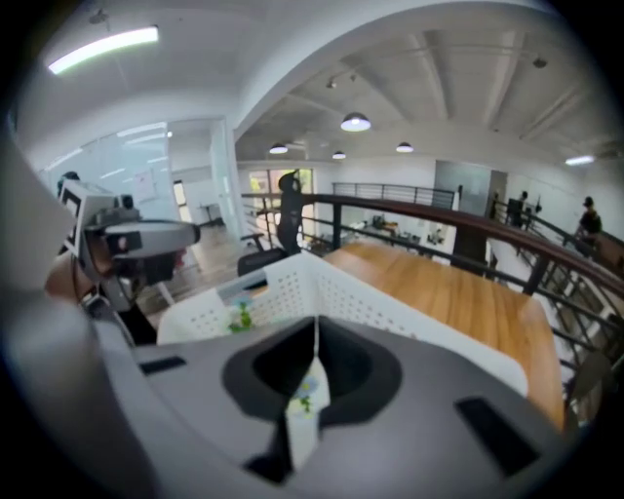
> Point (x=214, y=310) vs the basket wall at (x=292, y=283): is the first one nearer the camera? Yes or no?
yes
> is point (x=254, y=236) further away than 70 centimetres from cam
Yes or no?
yes
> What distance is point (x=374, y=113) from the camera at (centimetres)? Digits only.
378
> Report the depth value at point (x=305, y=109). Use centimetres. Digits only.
356
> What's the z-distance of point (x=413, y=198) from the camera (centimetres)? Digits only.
547
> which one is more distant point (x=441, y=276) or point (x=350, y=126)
point (x=350, y=126)
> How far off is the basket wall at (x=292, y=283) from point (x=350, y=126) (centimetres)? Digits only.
303
